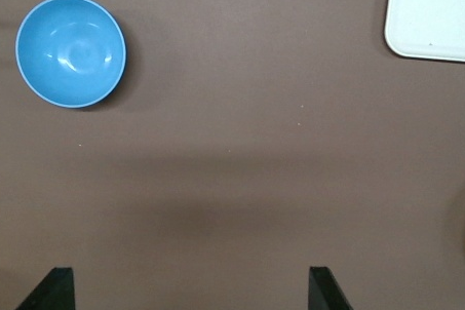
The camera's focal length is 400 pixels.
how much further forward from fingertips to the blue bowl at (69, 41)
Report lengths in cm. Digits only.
37.5

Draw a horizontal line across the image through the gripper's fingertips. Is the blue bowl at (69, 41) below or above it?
above

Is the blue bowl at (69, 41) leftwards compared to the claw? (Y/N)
Y

